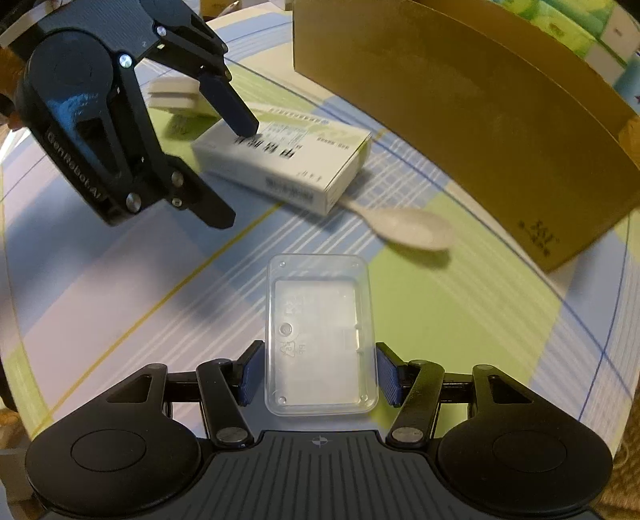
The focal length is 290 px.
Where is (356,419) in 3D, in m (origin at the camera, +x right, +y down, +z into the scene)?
(0.019, 0.072, 0.139)

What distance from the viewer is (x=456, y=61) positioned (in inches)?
5.72

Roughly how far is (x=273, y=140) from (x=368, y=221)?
0.287 feet

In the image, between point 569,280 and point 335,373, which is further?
point 569,280

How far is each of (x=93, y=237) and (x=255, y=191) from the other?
13.8cm

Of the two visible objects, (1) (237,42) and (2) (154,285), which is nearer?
(2) (154,285)

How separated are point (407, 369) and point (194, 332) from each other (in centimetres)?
12.6

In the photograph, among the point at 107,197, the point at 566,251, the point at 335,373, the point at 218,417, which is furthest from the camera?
the point at 566,251

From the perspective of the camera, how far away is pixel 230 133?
0.197 meters

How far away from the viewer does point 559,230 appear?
6.45 inches

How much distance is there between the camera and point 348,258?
7.33 inches

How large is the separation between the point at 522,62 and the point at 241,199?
21.1cm

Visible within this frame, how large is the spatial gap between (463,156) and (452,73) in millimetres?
67

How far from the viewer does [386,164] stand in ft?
0.746

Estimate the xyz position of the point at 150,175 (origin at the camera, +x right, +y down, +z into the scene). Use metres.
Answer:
(-0.068, -0.041, 0.101)

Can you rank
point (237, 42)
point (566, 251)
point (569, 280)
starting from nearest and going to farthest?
point (566, 251)
point (569, 280)
point (237, 42)

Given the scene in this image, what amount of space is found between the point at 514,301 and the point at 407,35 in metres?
0.211

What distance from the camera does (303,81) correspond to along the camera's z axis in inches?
10.58

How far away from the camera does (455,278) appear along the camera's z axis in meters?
0.192

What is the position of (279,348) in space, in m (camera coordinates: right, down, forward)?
(-0.020, 0.036, 0.147)

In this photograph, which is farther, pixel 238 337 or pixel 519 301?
pixel 519 301

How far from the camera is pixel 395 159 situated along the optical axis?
9.08 inches

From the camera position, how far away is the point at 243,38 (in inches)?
12.29
